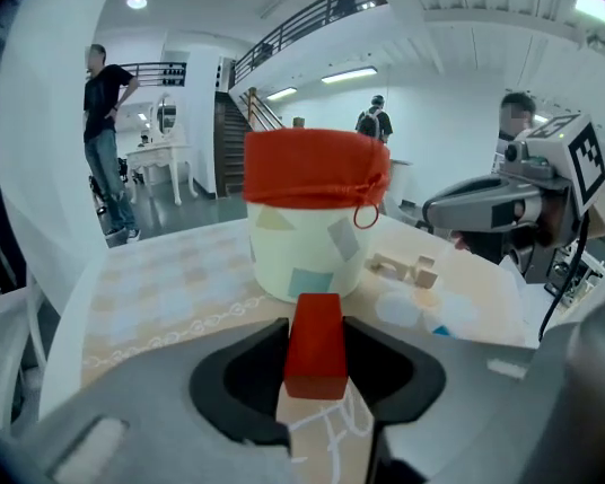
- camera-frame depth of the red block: 9.8 cm
